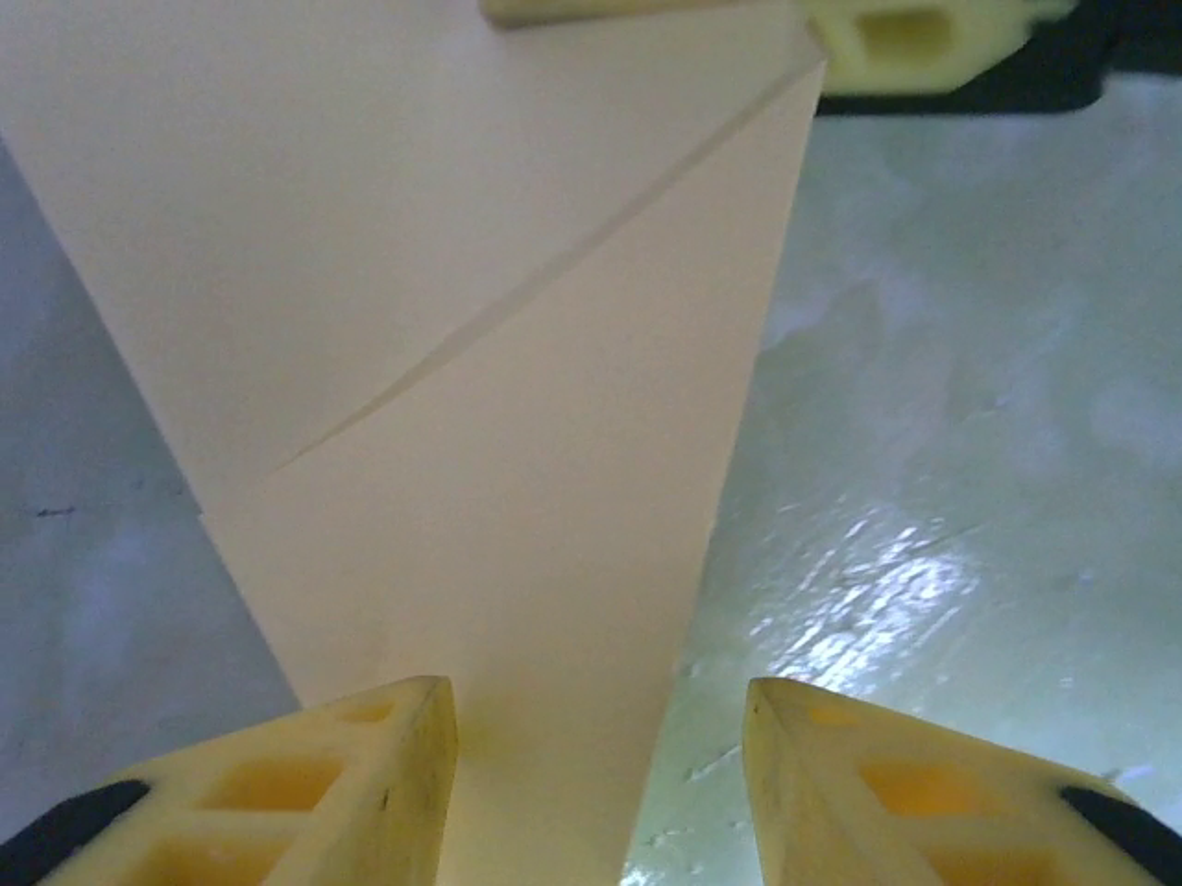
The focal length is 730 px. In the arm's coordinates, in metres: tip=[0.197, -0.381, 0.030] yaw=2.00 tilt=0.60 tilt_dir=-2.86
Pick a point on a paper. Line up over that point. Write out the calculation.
Paper: pixel (429, 272)
Where the gripper would land: (590, 647)
Error right in the picture ≈ -0.026 m
Error up in the picture ≈ 0.057 m
Picture right, in the arm's axes = (cos(yaw), sin(yaw)) = (cos(2.00), sin(2.00)) = (-0.416, 0.909)
Picture up, in the arm's axes = (-sin(yaw), cos(yaw)) = (-0.909, -0.416)
Move = error right × picture right + error up × picture up = -0.026 × (-0.416, 0.909) + 0.057 × (-0.909, -0.416) = (-0.041, -0.047) m
Target = tip + move = (0.197, -0.381) + (-0.041, -0.047) = (0.156, -0.428) m
Length of the move = √((-0.041)² + (-0.047)²) = 0.062 m
Lined up to begin with (within 0.02 m)? 0.062 ≥ 0.02, so no
